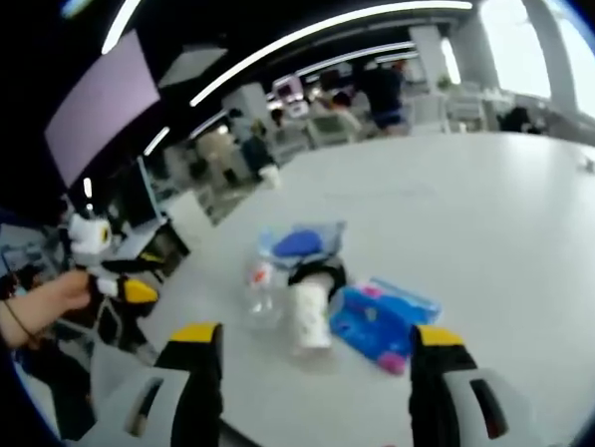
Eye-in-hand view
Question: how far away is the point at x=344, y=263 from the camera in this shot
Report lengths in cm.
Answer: approximately 37.5 centimeters

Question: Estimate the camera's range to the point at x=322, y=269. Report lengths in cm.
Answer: approximately 37.6 centimeters

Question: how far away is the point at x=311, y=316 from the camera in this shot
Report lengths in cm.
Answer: approximately 23.9 centimeters

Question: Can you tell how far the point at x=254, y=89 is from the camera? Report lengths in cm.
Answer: approximately 401.7 centimeters

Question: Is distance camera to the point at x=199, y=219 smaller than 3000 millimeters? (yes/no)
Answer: yes

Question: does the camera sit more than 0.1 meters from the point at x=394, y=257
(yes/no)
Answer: yes

